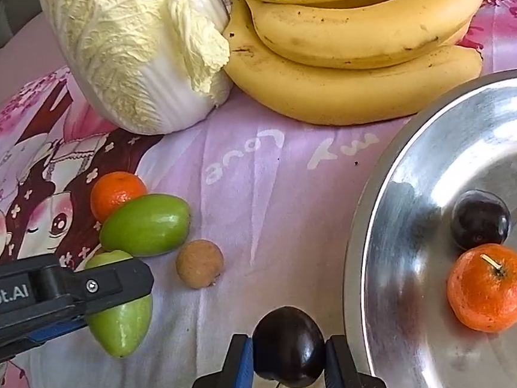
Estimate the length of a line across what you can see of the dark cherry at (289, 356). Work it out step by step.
Physical span ≈ 2.7 cm
Endpoints: (286, 306), (291, 387)
Apparent span = sqrt((291 - 286)^2 + (387 - 306)^2) = 81 px
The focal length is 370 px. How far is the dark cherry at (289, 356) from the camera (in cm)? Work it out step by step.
Depth = focal length * physical span / apparent span = 370 * 2.7 / 81 = 12.3 cm
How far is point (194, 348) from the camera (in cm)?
18.4
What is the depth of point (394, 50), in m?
0.17
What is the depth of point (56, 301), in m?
0.10
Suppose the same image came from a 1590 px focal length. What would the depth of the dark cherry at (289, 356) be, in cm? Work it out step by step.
Depth = focal length * physical span / apparent span = 1590 * 2.7 / 81 = 53.0 cm
